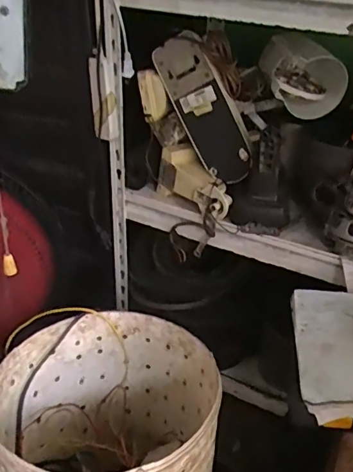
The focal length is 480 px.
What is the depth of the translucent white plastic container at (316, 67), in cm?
92.3
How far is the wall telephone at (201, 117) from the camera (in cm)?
86.3
